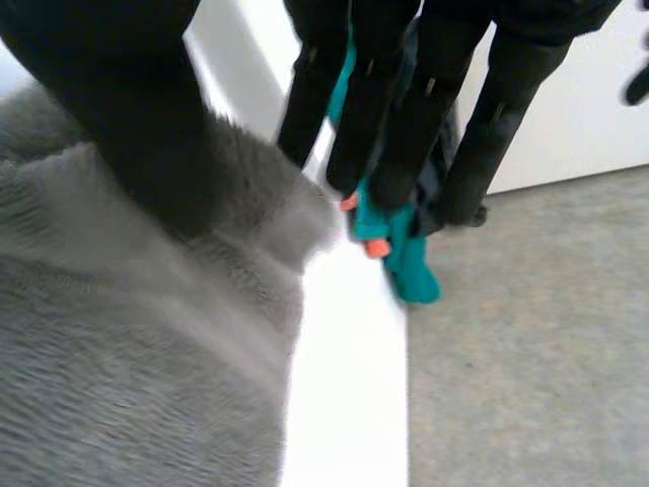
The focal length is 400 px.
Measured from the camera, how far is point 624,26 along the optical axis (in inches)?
23.04

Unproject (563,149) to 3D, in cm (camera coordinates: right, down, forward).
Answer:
(44.9, -16.8, 73.5)

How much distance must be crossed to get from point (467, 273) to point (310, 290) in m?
0.455

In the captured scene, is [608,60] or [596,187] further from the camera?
[596,187]

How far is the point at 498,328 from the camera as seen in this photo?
0.646 m

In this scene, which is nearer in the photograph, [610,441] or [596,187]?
[610,441]

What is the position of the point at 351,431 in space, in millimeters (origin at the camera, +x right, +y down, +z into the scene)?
(31, 194, 403)

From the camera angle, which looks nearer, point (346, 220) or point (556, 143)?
point (346, 220)

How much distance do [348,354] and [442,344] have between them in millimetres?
291

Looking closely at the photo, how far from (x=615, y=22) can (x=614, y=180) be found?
0.285m

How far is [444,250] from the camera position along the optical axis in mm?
787

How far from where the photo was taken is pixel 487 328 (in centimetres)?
65.3

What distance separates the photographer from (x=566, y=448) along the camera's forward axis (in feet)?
1.675

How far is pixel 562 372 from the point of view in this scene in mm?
568

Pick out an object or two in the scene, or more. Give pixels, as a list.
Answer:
- grey cloth (123, 407)

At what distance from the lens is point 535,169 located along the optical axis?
77.1cm

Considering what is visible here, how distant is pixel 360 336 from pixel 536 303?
13.60 inches

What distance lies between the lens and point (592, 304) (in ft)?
2.004
